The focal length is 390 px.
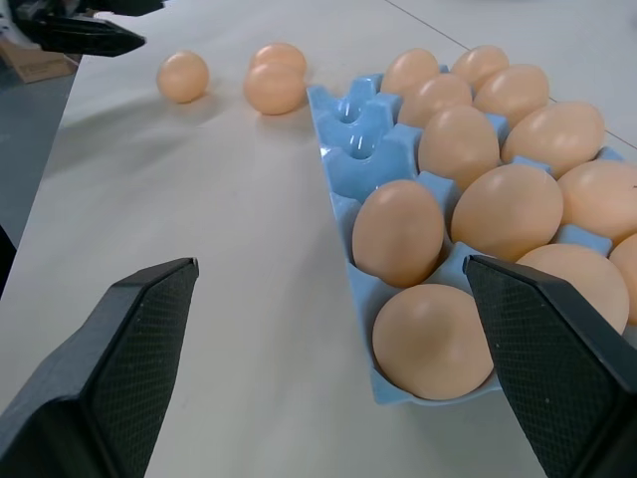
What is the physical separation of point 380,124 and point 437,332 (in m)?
0.160

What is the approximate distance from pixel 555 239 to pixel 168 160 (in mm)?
257

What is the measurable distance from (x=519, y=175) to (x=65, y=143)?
35.0cm

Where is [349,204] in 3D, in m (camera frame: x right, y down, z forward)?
(0.017, -0.016, 0.184)

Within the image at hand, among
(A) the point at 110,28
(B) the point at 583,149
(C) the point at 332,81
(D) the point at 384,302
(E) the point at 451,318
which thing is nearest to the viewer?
(E) the point at 451,318

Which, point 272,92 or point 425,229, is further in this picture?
point 272,92

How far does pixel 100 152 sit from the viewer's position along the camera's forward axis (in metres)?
0.317

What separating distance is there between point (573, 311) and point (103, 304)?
0.083 metres

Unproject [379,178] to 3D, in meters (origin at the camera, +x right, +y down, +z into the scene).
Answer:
(0.038, -0.034, 0.223)

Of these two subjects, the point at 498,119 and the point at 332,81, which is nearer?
the point at 498,119

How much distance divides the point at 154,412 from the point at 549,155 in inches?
8.05

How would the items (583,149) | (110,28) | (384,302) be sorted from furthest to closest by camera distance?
1. (110,28)
2. (583,149)
3. (384,302)

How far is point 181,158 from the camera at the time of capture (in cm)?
29.7

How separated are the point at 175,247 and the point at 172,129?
0.142 m

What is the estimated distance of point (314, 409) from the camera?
15.5 cm

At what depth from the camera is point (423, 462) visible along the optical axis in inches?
5.37

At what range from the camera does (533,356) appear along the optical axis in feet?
0.238

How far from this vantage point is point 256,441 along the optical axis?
15.0cm

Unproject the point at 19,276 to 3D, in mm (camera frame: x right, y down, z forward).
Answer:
(-178, 23, 235)

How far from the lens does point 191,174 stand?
0.280 m

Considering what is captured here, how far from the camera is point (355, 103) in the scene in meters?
0.282

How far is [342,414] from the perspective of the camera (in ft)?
0.500

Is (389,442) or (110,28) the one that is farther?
(110,28)
